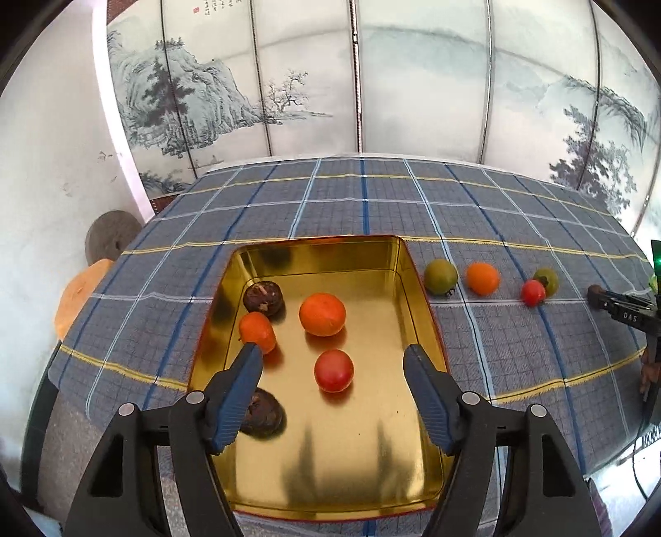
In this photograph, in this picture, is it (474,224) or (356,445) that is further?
(474,224)

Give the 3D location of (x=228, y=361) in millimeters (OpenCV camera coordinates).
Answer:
(-93, 75, 208)

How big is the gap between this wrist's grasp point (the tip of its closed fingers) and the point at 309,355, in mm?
90

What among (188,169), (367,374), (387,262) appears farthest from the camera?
(188,169)

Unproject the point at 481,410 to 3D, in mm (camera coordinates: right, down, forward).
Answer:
(48, 42, 63)

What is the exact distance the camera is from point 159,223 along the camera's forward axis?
42.0 centimetres

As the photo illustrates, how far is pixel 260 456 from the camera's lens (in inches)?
5.93

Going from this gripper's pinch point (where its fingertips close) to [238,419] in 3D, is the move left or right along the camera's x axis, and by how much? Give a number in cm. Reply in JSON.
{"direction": "left", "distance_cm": 3.3}

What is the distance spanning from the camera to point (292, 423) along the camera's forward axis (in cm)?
17.0

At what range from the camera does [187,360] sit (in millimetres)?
209

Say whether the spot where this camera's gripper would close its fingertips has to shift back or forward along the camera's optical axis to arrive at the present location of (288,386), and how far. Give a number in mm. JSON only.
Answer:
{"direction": "forward", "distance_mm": 62}

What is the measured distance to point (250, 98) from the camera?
912 millimetres

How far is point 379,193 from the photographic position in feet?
1.38

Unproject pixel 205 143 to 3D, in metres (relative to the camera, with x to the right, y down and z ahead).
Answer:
(-0.661, -0.714, 1.078)

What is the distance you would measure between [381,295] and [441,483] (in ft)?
0.61

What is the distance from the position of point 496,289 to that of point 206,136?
4.536 ft

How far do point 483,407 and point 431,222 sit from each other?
0.32m

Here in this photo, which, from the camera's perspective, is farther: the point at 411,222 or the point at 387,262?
the point at 411,222

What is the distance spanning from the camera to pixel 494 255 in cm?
28.9

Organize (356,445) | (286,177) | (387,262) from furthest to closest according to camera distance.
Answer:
(286,177) → (387,262) → (356,445)

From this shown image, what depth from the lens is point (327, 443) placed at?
15.8 cm

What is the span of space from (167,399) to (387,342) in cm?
20.9

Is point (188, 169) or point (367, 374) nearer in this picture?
point (367, 374)

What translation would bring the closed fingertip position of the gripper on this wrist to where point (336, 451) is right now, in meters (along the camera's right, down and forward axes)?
(0.004, 0.090, 0.023)

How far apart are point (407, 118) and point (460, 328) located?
2.781 ft

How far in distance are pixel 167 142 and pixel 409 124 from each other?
1263 millimetres

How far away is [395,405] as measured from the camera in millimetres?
175
